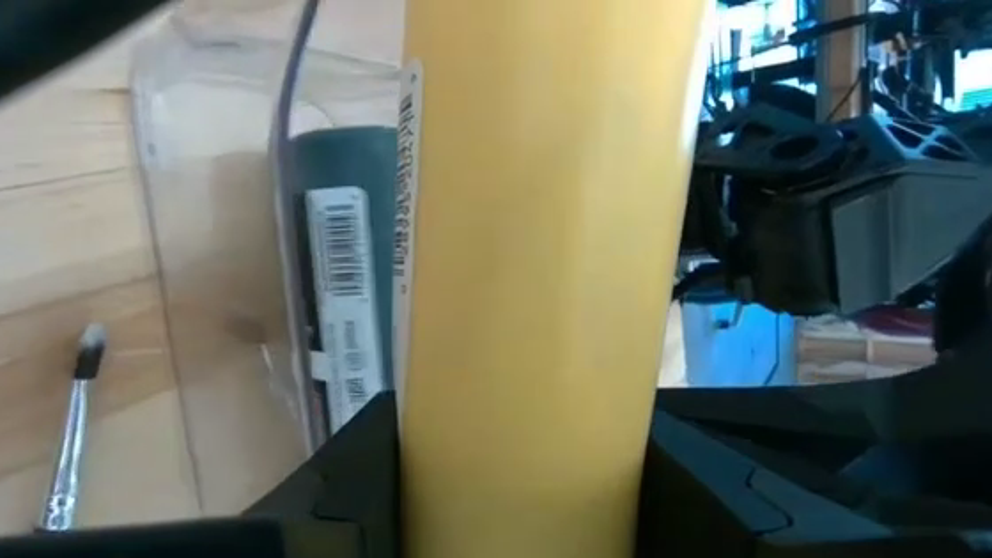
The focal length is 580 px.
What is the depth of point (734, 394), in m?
0.125
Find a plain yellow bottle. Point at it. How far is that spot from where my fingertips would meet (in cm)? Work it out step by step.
Where the fingertips would meet: at (524, 424), depth ≈ 11.0 cm
Plain yellow bottle: at (519, 282), depth ≈ 7.0 cm
Ahead = object depth − fingertip depth = 7.0 − 11.0 = -4.0 cm
Right of the fingertips ≈ -0.4 cm
Down from the fingertips ≈ -2.4 cm
Straight-line distance = √(ahead² + right² + down²) = √((-4.0)² + (-0.4)² + (-2.4)²) = 4.7 cm
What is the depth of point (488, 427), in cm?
7.4
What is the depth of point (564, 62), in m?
0.064
